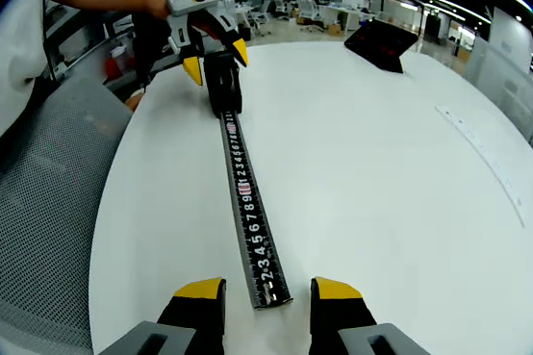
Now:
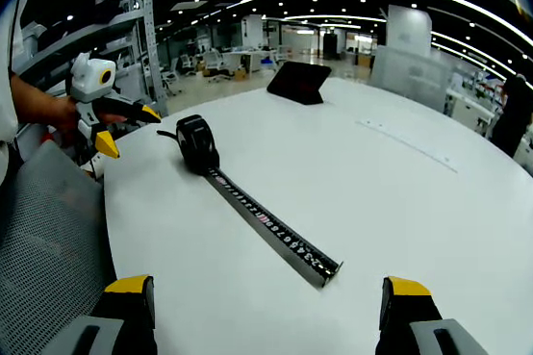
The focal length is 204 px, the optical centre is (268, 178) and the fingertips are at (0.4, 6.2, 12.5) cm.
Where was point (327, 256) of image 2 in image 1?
[283, 276]
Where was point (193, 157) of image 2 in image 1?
[215, 97]
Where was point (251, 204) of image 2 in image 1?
[244, 166]
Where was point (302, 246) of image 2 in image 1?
[265, 246]
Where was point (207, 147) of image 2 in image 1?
[228, 86]
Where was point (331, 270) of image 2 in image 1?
[278, 298]
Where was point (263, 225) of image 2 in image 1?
[237, 198]
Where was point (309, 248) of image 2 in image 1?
[271, 253]
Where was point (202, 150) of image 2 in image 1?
[225, 88]
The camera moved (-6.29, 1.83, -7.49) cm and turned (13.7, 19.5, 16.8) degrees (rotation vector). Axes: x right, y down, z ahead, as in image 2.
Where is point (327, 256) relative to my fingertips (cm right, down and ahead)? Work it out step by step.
Match in image 1: (283, 276)
Lens distortion: small
Without the rotation = (283, 276) rotated by (-13.7, -19.5, -16.8) degrees = (251, 347)
Disparity in y = 347 - 256 = 91 px
Pixels from centre = 347 - 178 = 169 px
Depth = (focal length * move down - pixels from centre * move ahead) / disparity = (204 * 1.83 - 169 * (-7.49)) / 91 = (373.32 - (-1265.81)) / 91 = 1639.13 / 91 = 18.0 cm
Right of the camera: about 5.6 cm
Down from the camera: about 7.4 cm
From the fingertips = (right, down, depth) - fingertips = (5.6, 7.4, 18.0) - (0.4, 6.2, 12.5) = (5.2, 1.2, 5.5) cm
Would the fingertips close on that exact spot? no
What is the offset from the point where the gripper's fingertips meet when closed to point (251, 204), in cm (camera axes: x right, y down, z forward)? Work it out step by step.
Match in image 1: (244, 166)
Lens distortion: small
Without the rotation = (244, 166) rotated by (-13.7, -19.5, -16.8) degrees = (172, 236)
Disparity in x = 172 - 251 = -79 px
Pixels from centre = 172 - 268 = -96 px
Depth = (focal length * move right - pixels from centre * move ahead) / disparity = (204 * (-6.29) - (-96) * (-7.49)) / (-79) = (-1283.16 - 719.04) / (-79) = -2002.2 / (-79) = 25.3 cm
Right of the camera = (x - centre x) * depth / focal length = (251 - 268) * 25.3 / 204 = -2.1 cm
Down from the camera = (y - centre y) * depth / focal length = (204 - 178) * 25.3 / 204 = 3.2 cm
From the fingertips = (right, down, depth) - fingertips = (-2.1, 3.2, 25.3) - (0.4, 6.2, 12.5) = (-2.5, -3.0, 12.8) cm
Would the fingertips close on that exact spot? no
